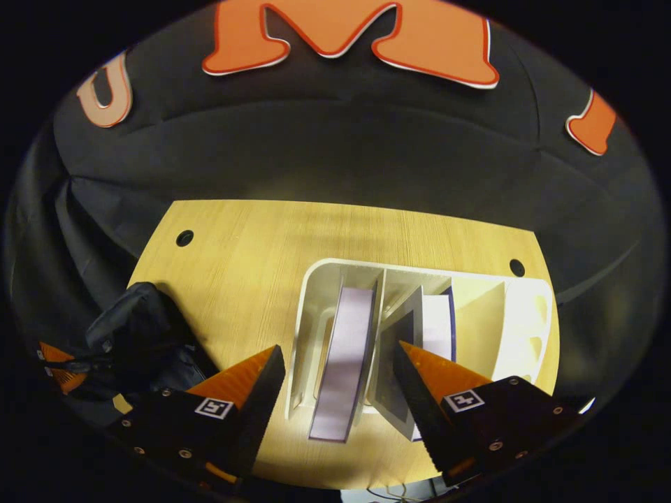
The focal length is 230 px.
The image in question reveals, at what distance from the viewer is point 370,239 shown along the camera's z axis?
0.474 metres

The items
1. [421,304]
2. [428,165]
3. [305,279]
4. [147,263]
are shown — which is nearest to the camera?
[421,304]

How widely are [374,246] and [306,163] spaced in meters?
0.233

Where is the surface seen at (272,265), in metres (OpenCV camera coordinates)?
(-0.128, 0.031, 0.441)

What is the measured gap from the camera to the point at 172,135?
28.4cm

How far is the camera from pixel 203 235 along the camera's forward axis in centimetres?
49.1

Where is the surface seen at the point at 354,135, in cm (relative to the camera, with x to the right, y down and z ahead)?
(3.0, -20.0, 29.9)

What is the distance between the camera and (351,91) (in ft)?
0.704

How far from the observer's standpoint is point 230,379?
3.64 inches

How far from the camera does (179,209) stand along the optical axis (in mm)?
553

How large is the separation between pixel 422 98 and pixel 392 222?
1.083ft

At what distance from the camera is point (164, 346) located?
0.272 metres

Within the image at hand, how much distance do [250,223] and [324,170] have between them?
234 mm

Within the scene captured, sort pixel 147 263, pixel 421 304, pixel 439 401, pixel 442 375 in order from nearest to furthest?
pixel 439 401 < pixel 442 375 < pixel 421 304 < pixel 147 263

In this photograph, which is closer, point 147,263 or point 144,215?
point 147,263

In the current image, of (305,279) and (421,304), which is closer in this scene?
(421,304)

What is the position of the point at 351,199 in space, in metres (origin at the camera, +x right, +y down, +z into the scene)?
(0.037, -0.132, 0.489)

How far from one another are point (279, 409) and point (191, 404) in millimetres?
318

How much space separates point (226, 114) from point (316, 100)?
0.147 meters

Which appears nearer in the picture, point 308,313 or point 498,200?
point 308,313

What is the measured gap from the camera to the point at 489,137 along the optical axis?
0.233 metres

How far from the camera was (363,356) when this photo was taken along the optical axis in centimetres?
15.4

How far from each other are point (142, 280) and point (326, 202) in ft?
1.741
